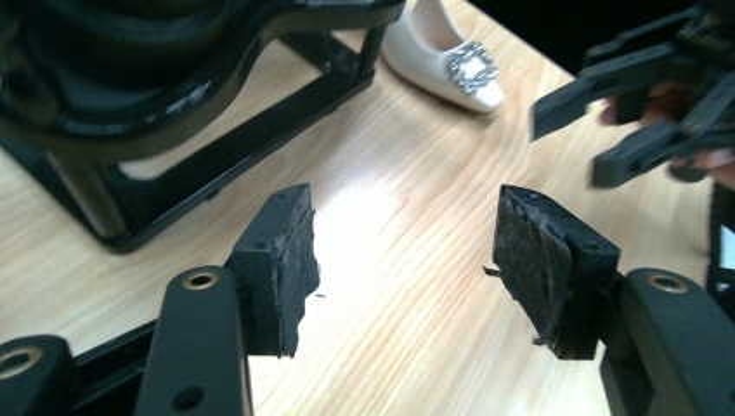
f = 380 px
Judging by eye, the shoes at column 441, row 56 are 0.35 m from the camera.
The estimated depth of the point at column 141, row 189 from the camera is 0.23 m.
As for the point at column 345, row 260 and the point at column 149, row 103, the farther away is the point at column 345, row 260.
The distance between the lens and the point at column 167, row 316 is 0.06 m.
Looking through the camera, the point at column 368, row 328 is about 0.24 m away.
The camera is separated from the point at column 380, row 359 by 0.23 m.
In this image, the depth of the point at column 505, row 158 is roughly 0.37 m.
